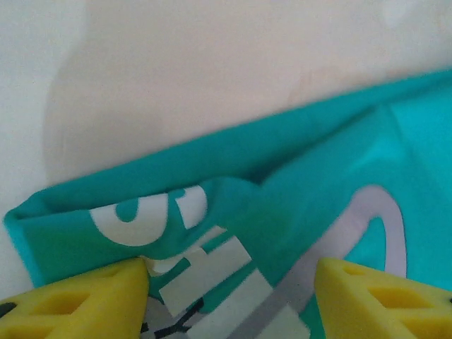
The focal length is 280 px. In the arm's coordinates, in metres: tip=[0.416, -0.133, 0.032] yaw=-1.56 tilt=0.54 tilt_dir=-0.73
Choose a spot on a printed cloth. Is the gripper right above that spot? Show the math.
Printed cloth: pixel (212, 275)
Going straight down, the gripper lands at: (228, 269)
Error right in the image ~ -0.006 m
Error up in the image ~ -0.002 m
Image right, in the arm's axes = (cos(yaw), sin(yaw)) = (cos(-1.56), sin(-1.56)) = (0.011, -1.000)
Image up, in the arm's axes = (-sin(yaw), cos(yaw)) = (1.000, 0.011)
Move = error right * image right + error up * image up = -0.006 * (0.011, -1.000) + (-0.002) * (1.000, 0.011) = (-0.002, 0.006) m
New position = tip + move = (0.416, -0.133) + (-0.002, 0.006) = (0.414, -0.127) m
Length of the move = sqrt((-0.002)**2 + 0.006**2) = 0.006 m
Lined up (within 0.02 m)? 0.006 < 0.02, so yes
